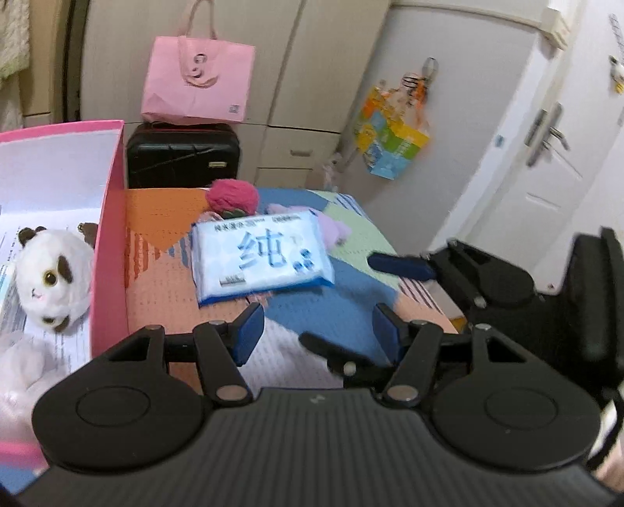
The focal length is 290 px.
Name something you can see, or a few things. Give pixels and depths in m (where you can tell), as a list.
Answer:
- white-and-brown plush toy [51, 273]
- magenta fluffy ball [232, 194]: 0.287 m
- pink box [111, 218]
- colourful bag [390, 140]: 0.800 m
- pink paper bag [196, 81]: 0.698 m
- black suitcase [183, 155]: 0.738 m

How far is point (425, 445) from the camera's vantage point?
4.1 cm

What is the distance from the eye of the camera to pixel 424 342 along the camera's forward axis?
3.48 inches

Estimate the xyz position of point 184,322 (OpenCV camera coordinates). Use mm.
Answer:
(-110, 69, 221)

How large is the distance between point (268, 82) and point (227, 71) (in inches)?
8.35

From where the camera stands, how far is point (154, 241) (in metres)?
0.274

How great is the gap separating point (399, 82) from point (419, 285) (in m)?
0.826

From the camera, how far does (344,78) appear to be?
1.023 metres

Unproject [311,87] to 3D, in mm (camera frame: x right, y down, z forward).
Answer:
(-14, -577, 995)

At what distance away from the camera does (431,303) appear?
0.339 m

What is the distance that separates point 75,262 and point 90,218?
131mm

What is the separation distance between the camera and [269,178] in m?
1.211

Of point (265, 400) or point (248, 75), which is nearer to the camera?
point (265, 400)

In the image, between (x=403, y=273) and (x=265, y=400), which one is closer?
(x=265, y=400)

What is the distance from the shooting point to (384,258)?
0.735 ft

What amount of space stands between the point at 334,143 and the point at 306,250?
1.069m

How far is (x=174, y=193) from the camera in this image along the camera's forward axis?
1.122 ft

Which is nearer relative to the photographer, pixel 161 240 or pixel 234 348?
pixel 234 348
